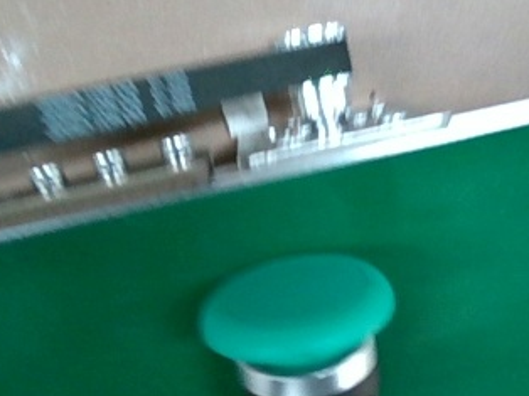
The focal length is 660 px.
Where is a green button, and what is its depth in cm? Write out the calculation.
Location: (290, 315)
Endpoints: (202, 338), (392, 290)
Apparent span = sqrt((392 - 202)^2 + (338 - 290)^2) = 196 px
Actual span ≈ 4.3 cm
Distance = focal length * actual span / apparent span = 660 * 4.3 / 196 = 14.5 cm
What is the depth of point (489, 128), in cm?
14.7
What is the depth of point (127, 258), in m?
0.140
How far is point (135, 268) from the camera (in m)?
0.141
